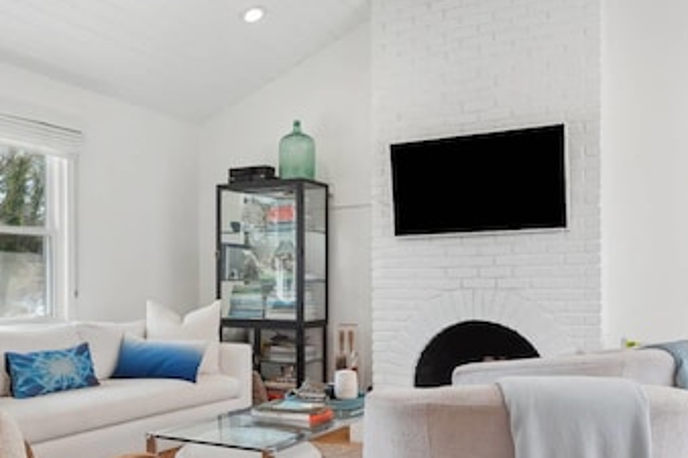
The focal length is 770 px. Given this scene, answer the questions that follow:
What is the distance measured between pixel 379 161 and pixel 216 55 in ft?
4.54

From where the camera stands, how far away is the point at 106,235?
17.5 ft

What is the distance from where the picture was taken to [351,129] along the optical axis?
227 inches

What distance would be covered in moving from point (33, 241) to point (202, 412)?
5.41ft

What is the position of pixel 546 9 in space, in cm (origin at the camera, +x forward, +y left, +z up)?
(485, -121, 131)

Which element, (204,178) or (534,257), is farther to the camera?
(204,178)

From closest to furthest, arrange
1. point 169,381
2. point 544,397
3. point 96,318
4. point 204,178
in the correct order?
point 544,397
point 169,381
point 96,318
point 204,178

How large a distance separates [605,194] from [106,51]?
320cm

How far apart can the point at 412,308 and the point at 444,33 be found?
5.88 ft

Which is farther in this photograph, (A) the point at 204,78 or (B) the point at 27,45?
(A) the point at 204,78

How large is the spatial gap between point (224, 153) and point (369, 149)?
1.27 meters

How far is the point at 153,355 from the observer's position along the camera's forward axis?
14.9ft

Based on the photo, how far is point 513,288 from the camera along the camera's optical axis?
4.82 meters

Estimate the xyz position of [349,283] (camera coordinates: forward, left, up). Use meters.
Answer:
(5.70, -0.03, -0.41)

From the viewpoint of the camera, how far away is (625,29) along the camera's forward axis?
195 inches

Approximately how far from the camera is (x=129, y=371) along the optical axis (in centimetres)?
451

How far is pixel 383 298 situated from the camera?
519 centimetres

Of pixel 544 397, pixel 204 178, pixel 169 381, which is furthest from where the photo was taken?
pixel 204 178

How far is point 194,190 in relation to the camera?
20.5 ft

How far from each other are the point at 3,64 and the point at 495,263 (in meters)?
3.26

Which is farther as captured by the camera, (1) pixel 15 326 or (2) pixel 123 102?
(2) pixel 123 102

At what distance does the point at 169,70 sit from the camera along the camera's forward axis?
5.42 m

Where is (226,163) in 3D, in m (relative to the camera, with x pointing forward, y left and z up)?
(6.21, 0.95, 0.52)
